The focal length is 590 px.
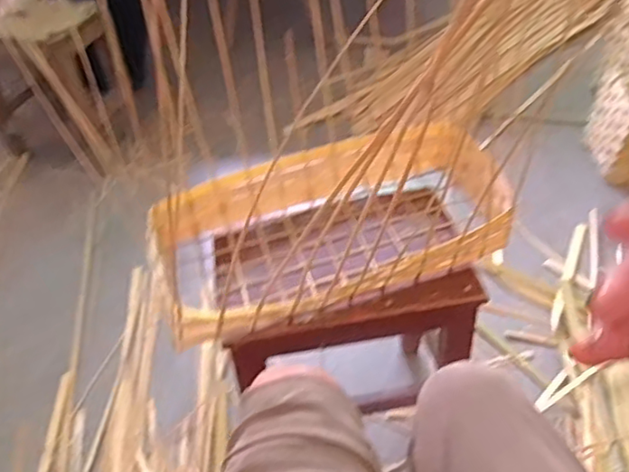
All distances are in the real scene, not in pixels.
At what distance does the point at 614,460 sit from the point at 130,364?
0.838 metres

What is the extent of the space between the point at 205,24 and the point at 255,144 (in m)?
0.553

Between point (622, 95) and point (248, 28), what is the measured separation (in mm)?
1330

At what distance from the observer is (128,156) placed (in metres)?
1.505

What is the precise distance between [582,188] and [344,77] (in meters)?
0.804

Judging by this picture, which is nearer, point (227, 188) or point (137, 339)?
point (227, 188)

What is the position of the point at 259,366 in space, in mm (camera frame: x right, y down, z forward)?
(-65, 155, 698)

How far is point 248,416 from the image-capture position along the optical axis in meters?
0.462

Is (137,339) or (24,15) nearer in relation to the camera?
(137,339)

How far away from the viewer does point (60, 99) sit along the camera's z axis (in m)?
1.438

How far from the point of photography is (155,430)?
3.293ft

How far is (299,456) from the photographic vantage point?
429 mm

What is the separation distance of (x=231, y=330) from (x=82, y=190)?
0.903 m

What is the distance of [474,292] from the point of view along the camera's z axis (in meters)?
0.707

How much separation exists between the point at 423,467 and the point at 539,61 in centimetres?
172.6

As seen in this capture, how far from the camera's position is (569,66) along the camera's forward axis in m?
1.709

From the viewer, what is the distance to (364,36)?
1.868m

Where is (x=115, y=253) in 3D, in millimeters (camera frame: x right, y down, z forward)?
(-432, 38, 1271)

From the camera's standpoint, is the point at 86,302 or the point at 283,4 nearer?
the point at 86,302

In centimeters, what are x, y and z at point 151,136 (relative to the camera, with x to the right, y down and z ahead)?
(-43.5, -26.7, 156.6)

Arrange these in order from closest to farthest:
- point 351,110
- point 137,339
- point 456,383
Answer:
point 456,383, point 137,339, point 351,110

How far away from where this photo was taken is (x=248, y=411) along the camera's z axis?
1.517ft

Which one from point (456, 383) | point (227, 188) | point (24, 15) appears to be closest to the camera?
point (456, 383)
